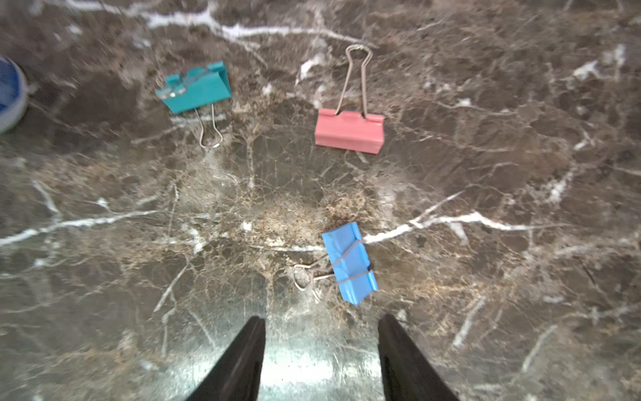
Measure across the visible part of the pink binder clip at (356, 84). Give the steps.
Actual size ≈ 8.4 cm
Opposite edges: (347, 149), (363, 45)
Size in pixels = sqrt((363 - 347)^2 + (149 - 45)^2) = 105 px
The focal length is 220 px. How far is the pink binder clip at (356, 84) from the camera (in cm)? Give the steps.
Depth = focal length * actual size / size in pixels = 220 * 8.4 / 105 = 17.6 cm
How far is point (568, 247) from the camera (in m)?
0.173
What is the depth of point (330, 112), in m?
0.174
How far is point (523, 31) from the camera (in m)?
0.181
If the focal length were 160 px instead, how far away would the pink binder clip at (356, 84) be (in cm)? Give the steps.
Depth = focal length * actual size / size in pixels = 160 * 8.4 / 105 = 12.8 cm
